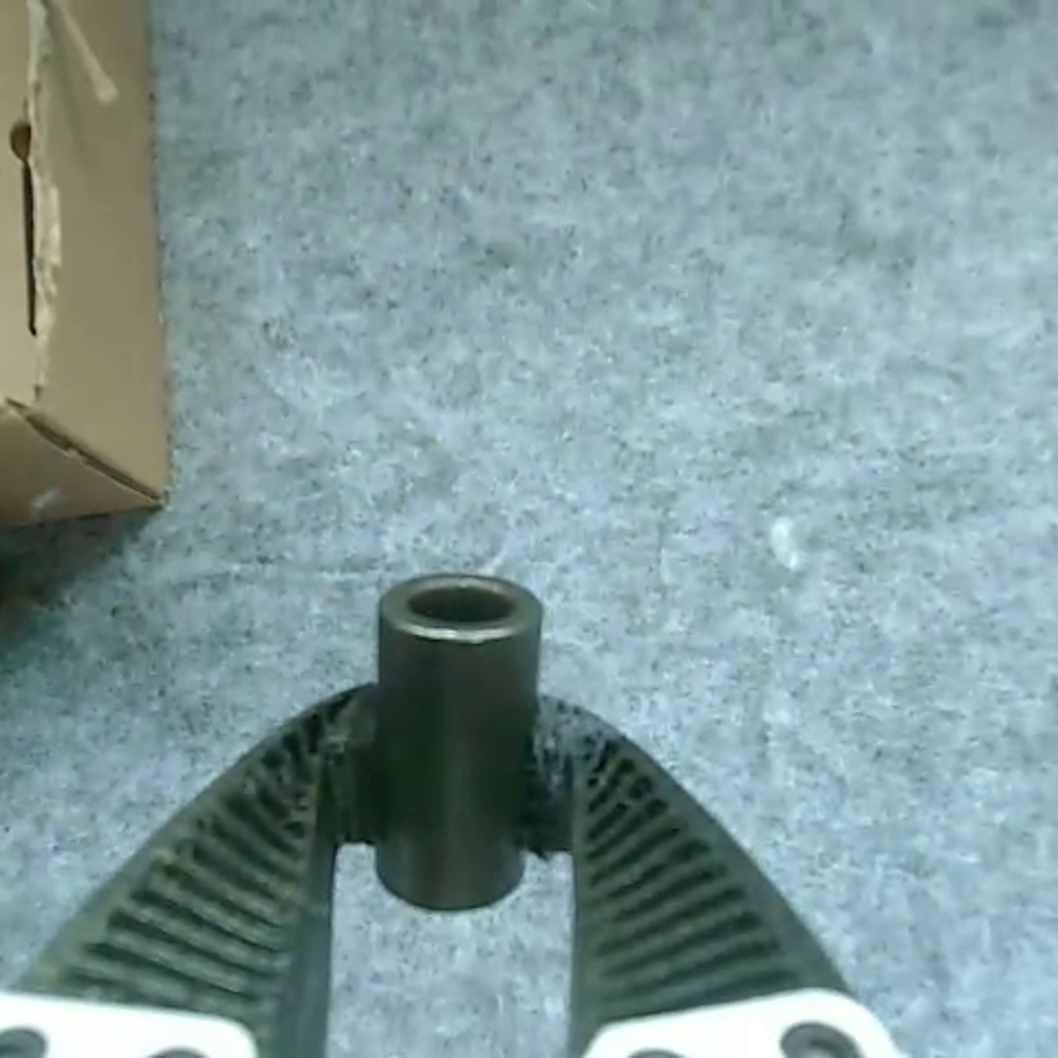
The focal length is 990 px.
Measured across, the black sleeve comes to 0.017 m.
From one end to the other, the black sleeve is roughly 0.038 m.
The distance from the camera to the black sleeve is 0.104 m.
